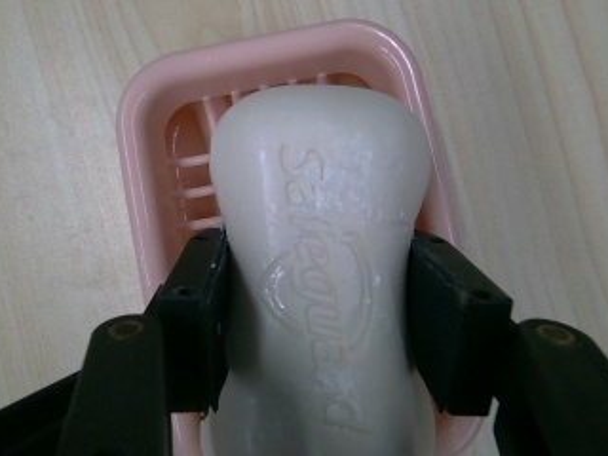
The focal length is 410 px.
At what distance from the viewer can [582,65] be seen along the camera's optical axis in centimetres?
14.9

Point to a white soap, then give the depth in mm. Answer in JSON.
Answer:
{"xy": [322, 190], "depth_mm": 78}

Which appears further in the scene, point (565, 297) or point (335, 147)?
point (565, 297)

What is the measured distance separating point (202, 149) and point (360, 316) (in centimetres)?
7.1

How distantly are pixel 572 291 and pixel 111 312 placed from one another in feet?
0.52

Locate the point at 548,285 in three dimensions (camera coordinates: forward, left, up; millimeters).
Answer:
(147, -83, -20)

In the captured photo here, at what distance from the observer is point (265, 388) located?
0.08 meters

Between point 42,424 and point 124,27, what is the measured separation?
0.13 metres

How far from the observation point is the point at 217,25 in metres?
0.14

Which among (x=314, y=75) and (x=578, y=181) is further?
(x=578, y=181)

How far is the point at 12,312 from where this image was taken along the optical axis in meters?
0.14

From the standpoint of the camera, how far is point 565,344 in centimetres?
6.7

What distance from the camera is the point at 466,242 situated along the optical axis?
146mm

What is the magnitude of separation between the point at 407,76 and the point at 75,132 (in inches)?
4.39

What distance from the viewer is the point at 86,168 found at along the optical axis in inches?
5.48

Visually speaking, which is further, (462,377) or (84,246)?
(84,246)

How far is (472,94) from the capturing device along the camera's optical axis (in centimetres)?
14.7

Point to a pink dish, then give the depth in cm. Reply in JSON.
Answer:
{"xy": [147, 124], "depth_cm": 10.8}

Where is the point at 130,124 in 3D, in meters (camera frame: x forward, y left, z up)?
(0.107, 0.047, 0.028)
